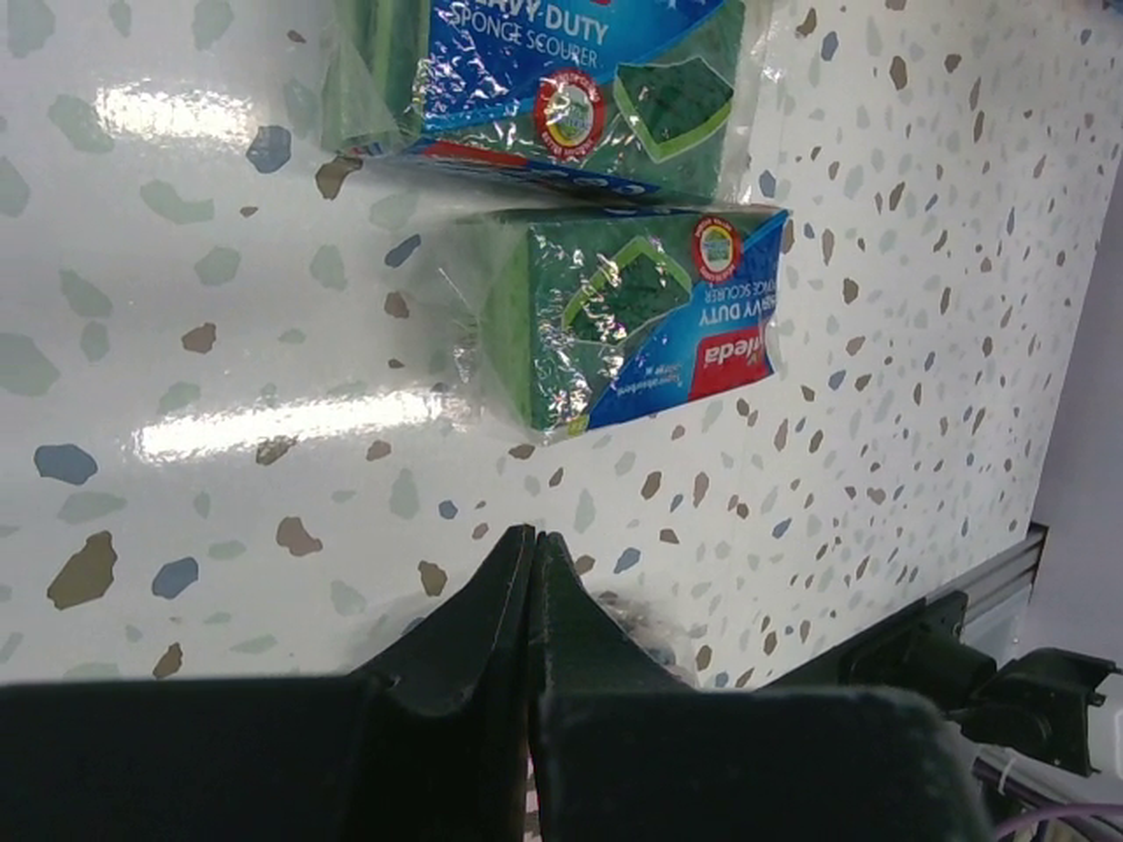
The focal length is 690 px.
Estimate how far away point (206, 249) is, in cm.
21.0
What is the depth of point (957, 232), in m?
0.486
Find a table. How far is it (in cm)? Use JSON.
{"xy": [195, 351], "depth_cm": 21.5}
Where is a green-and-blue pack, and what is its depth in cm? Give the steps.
Pixel: (623, 316)
Edges: (634, 214), (634, 418)
Size in pixels = 418 - 214 = 204 px
Actual size: about 7.0 cm
Distance = focal length * actual size / size in pixels = 690 * 7.0 / 204 = 23.7 cm
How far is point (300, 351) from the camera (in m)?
0.235
